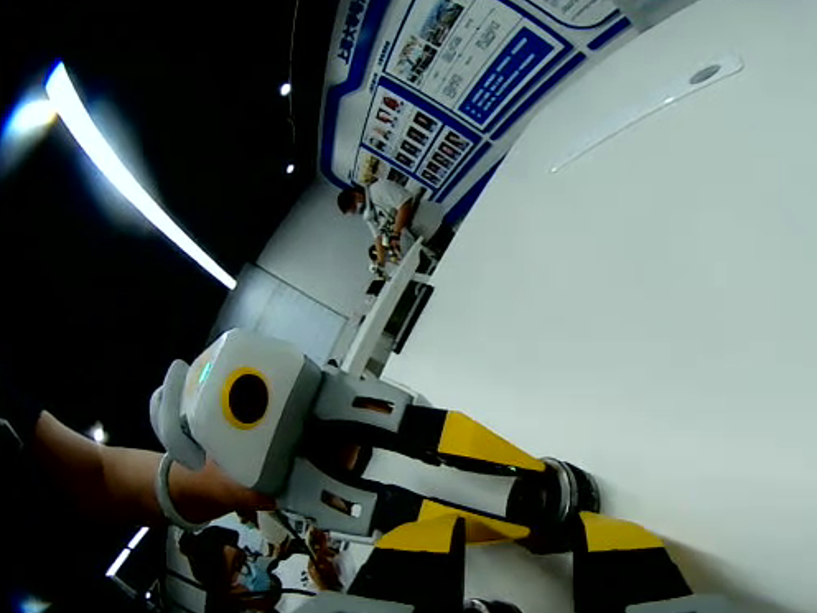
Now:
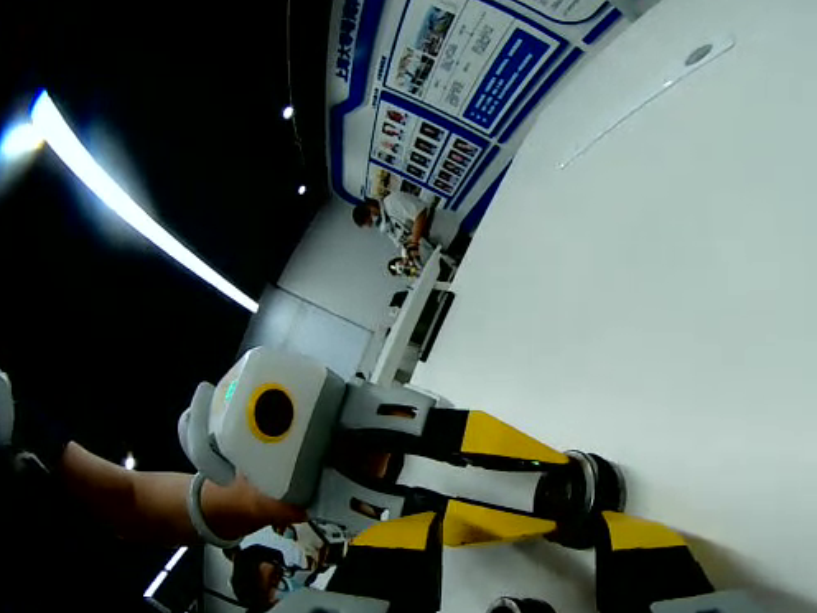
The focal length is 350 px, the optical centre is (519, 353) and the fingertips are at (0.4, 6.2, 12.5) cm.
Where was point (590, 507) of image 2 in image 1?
[564, 515]
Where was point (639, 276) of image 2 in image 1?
[625, 286]
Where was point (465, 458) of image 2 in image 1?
[440, 458]
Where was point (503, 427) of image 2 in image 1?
[481, 430]
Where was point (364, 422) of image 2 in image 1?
[339, 414]
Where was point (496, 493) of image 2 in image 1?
[469, 495]
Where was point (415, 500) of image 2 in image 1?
[388, 497]
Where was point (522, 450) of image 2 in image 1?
[500, 455]
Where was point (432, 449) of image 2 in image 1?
[406, 445]
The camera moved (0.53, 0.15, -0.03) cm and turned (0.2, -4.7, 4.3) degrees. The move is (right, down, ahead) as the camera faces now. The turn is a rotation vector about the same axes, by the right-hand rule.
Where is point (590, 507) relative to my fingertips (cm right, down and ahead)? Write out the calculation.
In image 1: (564, 515)
Lens distortion: too large to triangulate
Depth by eye ~ 12.2 cm
Right of the camera ~ 2.7 cm
Down from the camera ~ 5.9 cm
From the fingertips = (right, down, depth) - fingertips = (2.7, 5.9, 12.2) - (0.4, 6.2, 12.5) = (2.3, -0.3, -0.3) cm
Between the fingers? maybe
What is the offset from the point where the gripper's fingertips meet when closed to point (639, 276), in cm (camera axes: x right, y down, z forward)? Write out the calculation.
In image 1: (625, 286)
Lens distortion: too large to triangulate
Depth by eye ~ 18.8 cm
Right of the camera ~ 6.9 cm
Down from the camera ~ -4.4 cm
From the fingertips = (right, down, depth) - fingertips = (6.9, -4.4, 18.8) - (0.4, 6.2, 12.5) = (6.5, -10.6, 6.3) cm
Between the fingers? no
